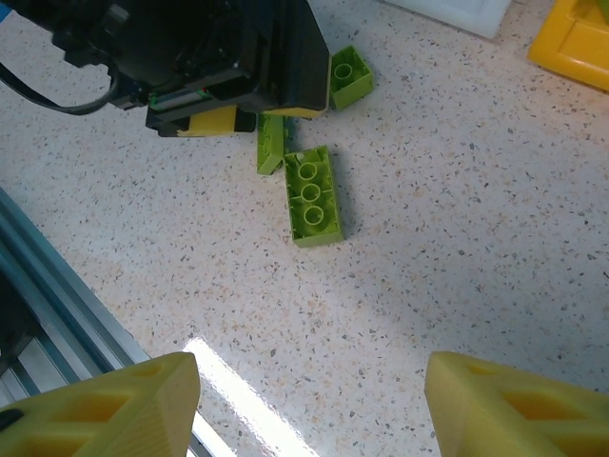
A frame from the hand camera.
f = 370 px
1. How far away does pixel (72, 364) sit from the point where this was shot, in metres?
About 0.283 m
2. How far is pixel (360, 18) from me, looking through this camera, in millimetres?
About 304 mm
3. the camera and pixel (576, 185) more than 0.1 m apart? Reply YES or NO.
YES
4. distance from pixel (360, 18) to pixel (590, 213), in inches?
About 8.8 in
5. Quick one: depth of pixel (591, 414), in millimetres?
About 61 mm
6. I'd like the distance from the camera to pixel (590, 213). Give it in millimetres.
About 221 mm
